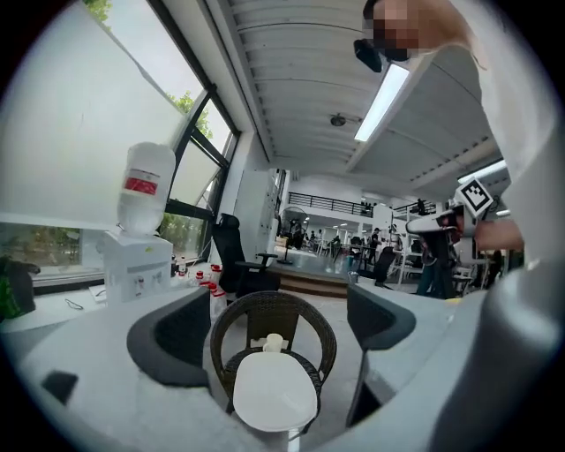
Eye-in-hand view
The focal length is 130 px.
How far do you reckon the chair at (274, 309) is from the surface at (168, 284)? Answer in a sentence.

The direct distance between the chair at (274, 309) and the surface at (168, 284) works out to 24.8 inches.

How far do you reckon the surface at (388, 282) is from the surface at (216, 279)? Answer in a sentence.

The direct distance between the surface at (388, 282) and the surface at (216, 279) works out to 154.8 inches.

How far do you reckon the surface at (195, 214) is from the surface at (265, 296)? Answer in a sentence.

The direct distance between the surface at (195, 214) and the surface at (265, 296) works out to 52.9 inches.

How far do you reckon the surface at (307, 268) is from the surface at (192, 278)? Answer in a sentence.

The direct distance between the surface at (307, 268) and the surface at (192, 278) works out to 108.5 inches.

